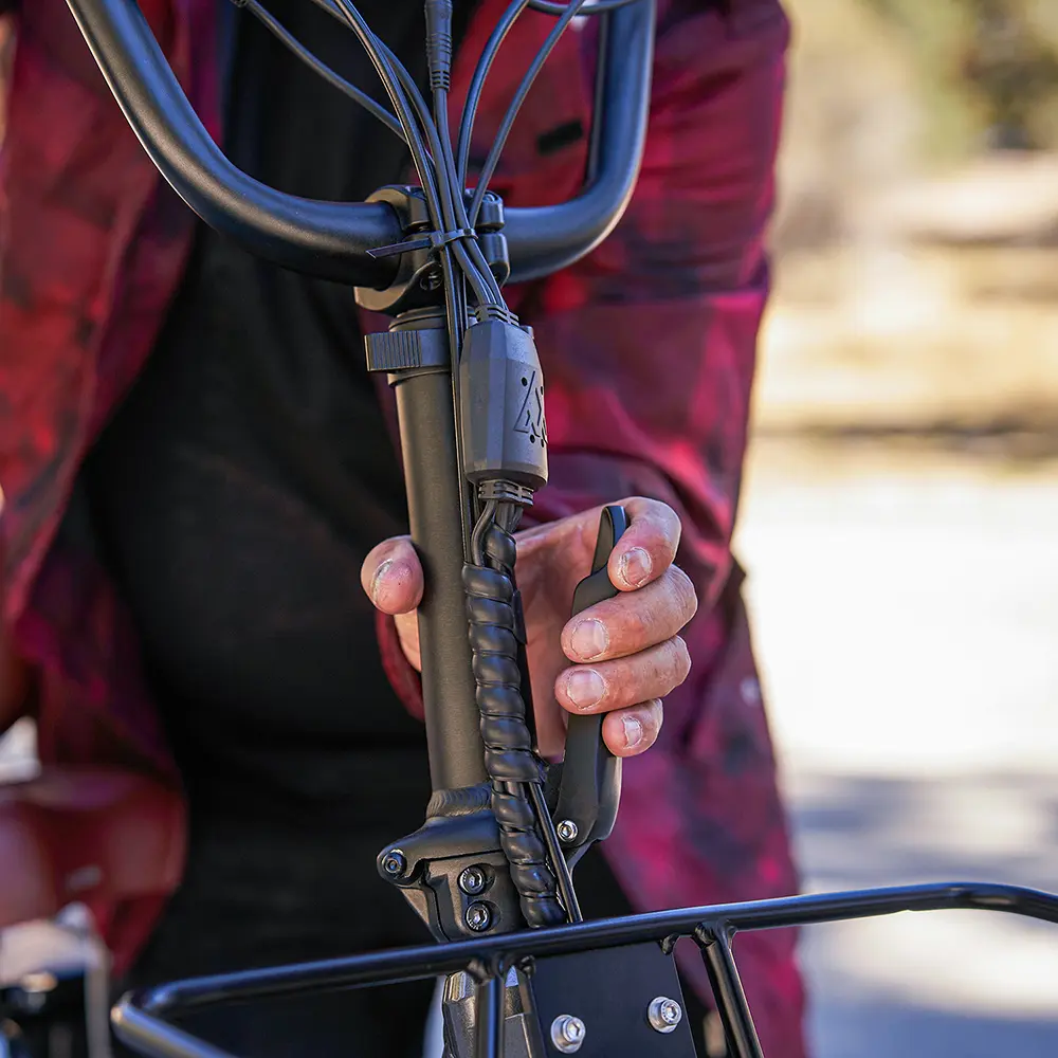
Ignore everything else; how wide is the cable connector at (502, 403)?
2.8 cm

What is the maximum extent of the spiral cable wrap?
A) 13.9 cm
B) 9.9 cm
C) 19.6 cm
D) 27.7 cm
A) 13.9 cm

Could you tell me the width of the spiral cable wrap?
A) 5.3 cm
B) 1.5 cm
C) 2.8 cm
B) 1.5 cm

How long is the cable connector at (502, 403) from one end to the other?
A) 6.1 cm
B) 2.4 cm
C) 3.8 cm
A) 6.1 cm

